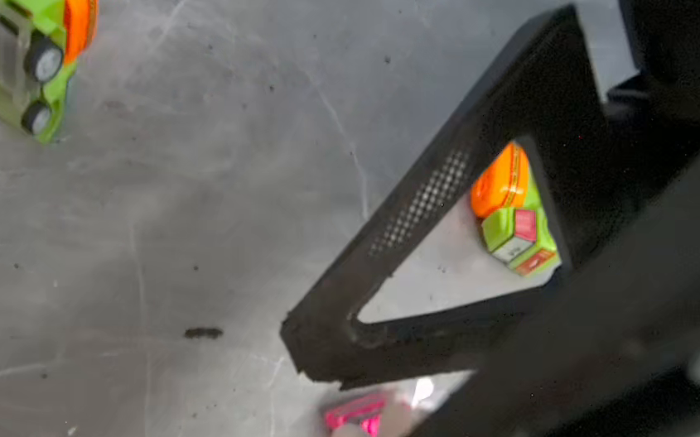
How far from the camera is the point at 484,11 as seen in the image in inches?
11.74

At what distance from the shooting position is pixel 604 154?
0.112 m

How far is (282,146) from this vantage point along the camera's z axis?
9.21 inches

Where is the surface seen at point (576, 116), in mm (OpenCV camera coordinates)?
(42, -17, 109)

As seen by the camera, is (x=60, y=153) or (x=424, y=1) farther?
(x=424, y=1)

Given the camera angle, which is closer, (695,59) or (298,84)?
(695,59)

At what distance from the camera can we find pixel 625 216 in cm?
11.5

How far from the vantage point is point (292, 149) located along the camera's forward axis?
0.235 m

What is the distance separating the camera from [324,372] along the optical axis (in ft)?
0.375

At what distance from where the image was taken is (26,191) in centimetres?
19.5

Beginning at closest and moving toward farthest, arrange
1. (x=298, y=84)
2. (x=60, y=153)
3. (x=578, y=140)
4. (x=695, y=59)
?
(x=695, y=59)
(x=578, y=140)
(x=60, y=153)
(x=298, y=84)

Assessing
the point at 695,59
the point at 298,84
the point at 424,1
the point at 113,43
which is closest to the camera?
the point at 695,59

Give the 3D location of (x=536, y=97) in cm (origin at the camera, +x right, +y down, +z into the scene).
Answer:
(3.4, -2.0, 10.8)

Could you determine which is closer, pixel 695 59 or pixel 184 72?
pixel 695 59

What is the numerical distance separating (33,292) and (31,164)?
0.044 meters

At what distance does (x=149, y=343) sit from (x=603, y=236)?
0.148 meters

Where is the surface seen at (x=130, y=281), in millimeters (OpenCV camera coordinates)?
(-78, 22, 196)

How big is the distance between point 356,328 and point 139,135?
140 millimetres

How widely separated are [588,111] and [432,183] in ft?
0.104

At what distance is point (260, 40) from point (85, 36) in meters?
0.074

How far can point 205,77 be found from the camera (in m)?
0.234

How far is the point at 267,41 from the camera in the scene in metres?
0.249
